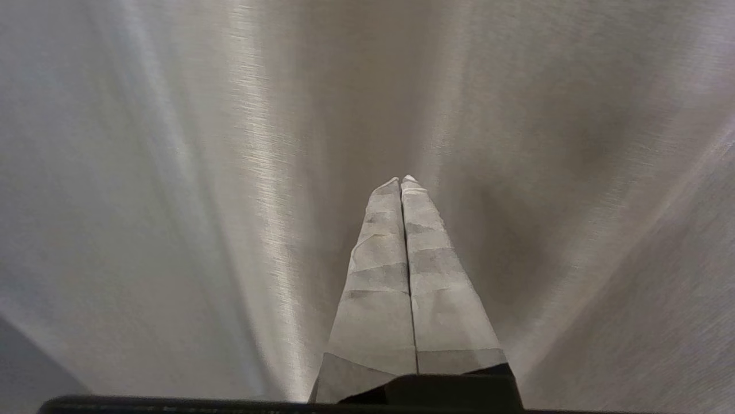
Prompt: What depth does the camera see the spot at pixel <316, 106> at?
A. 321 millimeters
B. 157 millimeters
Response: B.

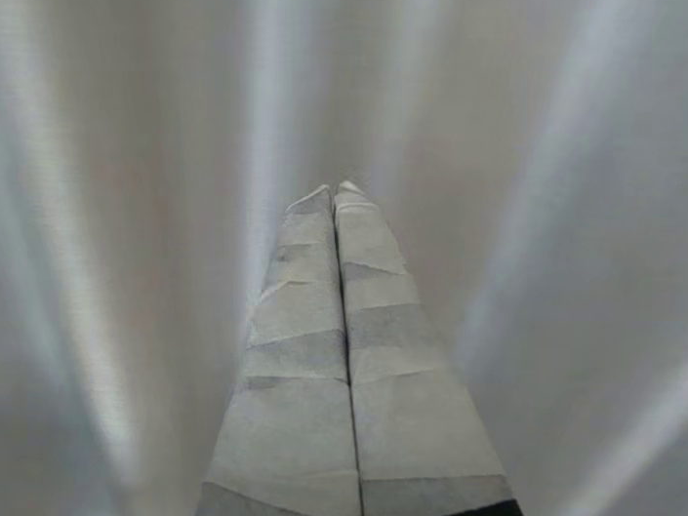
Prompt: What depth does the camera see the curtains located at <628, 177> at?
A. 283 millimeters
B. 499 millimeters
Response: A.

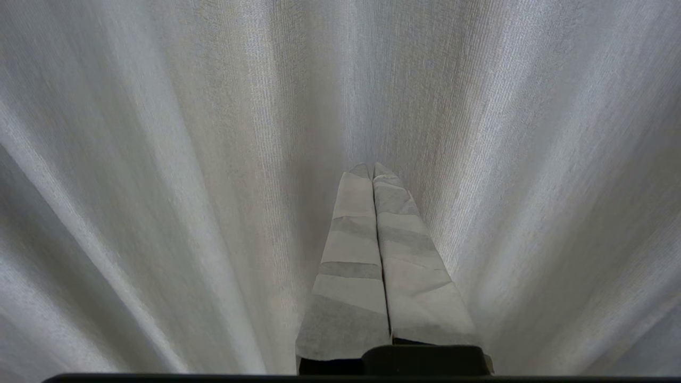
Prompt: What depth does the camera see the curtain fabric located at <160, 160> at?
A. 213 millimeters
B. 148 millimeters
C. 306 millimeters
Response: A.

